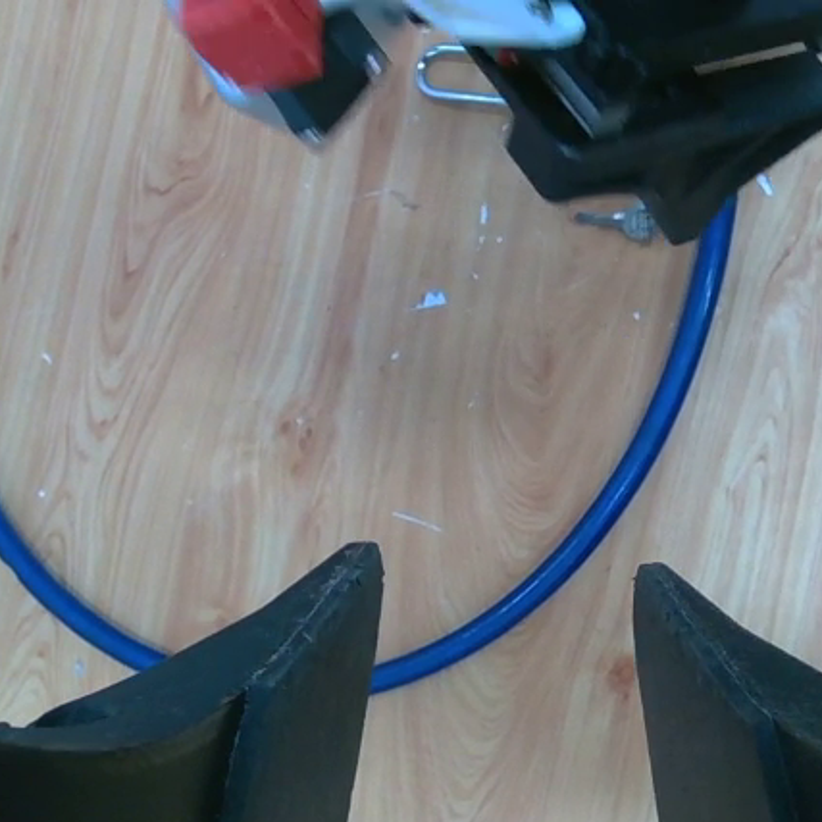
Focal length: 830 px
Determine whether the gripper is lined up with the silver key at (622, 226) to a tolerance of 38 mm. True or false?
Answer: False
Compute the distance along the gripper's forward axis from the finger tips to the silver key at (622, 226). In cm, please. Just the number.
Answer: 21.3
